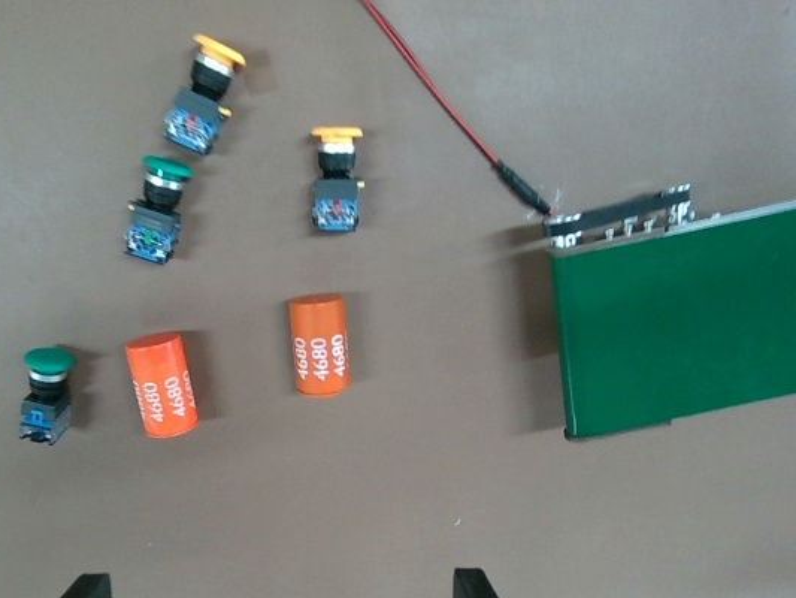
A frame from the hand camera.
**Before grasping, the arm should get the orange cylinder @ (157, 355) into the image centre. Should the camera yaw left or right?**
left

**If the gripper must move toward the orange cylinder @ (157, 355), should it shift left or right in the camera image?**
left

